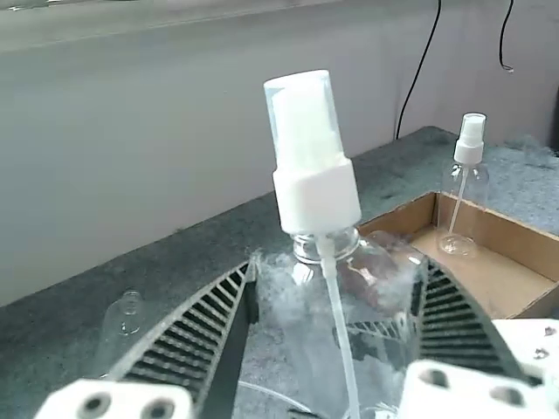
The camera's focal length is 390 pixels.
The picture puts pixel (408, 109) at a depth of 27.5 inches.
The picture puts pixel (279, 232) at a depth of 19.3 inches.
The picture puts pixel (278, 316) at a depth of 4.9 inches.
The picture puts pixel (263, 133) at a depth of 21.4 inches.
The picture puts pixel (532, 192) at a depth of 19.8 inches.
The picture puts pixel (252, 191) at a depth of 22.4 inches.
The estimated depth of pixel (144, 345) from the camera is 3.5 inches.
Taking depth into account, pixel (144, 345) and pixel (408, 109) are 27.3 inches apart.
